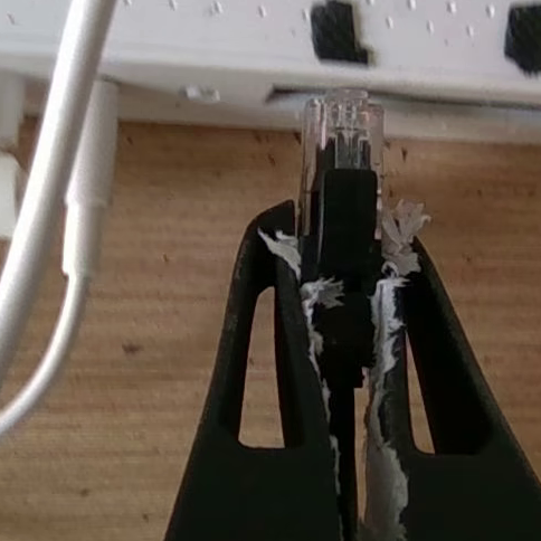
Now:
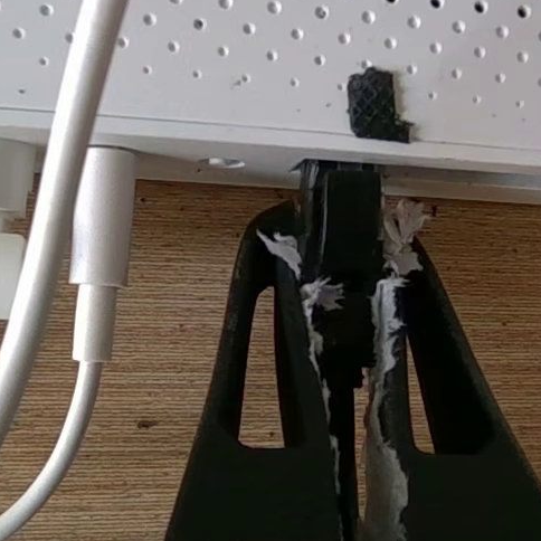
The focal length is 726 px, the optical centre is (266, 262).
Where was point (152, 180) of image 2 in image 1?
[137, 120]
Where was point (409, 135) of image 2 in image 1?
[368, 61]
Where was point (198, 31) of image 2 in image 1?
out of view
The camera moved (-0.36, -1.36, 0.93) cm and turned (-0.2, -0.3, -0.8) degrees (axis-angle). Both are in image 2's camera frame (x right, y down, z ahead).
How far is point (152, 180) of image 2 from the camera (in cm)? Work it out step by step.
In image 1: (137, 120)
Lens distortion: small
With the camera's turn undone = (137, 120) rotated by (0.2, 0.3, 0.8) degrees = (143, 116)
Disparity in y = 116 - 180 = -64 px
Pixels from centre = 116 - 262 = -146 px
Depth = (focal length · move down - pixels from centre · move ahead) / disparity = (726 · (-1.36) - (-146) · 0.93) / (-64) = (-987.36 - (-135.78)) / (-64) = -851.58 / (-64) = 13.3 cm
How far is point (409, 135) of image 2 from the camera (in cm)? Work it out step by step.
In image 1: (368, 61)
Lens distortion: small
With the camera's turn undone = (368, 61) rotated by (0.2, 0.3, 0.8) degrees = (375, 60)
Disparity in y = 60 - 135 = -75 px
Pixels from centre = 60 - 262 = -202 px
Depth = (focal length · move down - pixels from centre · move ahead) / disparity = (726 · (-1.36) - (-202) · 0.93) / (-75) = (-987.36 - (-187.86)) / (-75) = -799.5 / (-75) = 10.7 cm
